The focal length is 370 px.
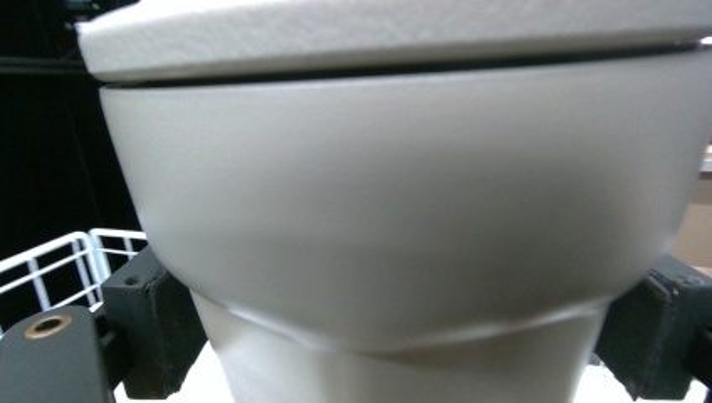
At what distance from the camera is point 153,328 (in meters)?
0.072
